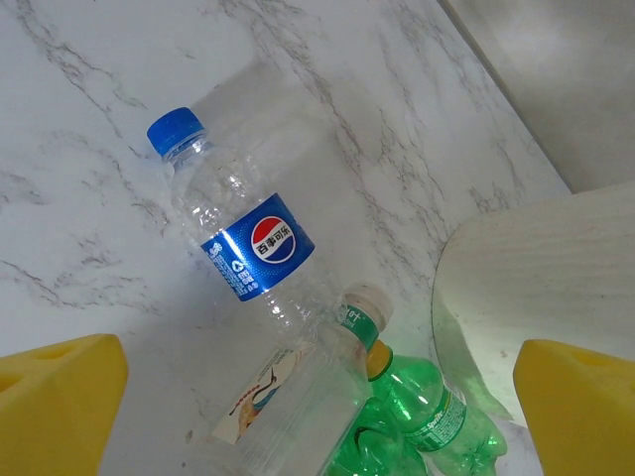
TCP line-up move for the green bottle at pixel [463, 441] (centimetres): right by 11.3, down by 21.6
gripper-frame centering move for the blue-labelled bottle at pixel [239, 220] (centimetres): left by 4.5, down by 2.4
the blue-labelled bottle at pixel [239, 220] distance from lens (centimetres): 21.1
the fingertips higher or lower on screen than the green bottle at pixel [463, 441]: higher
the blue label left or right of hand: left
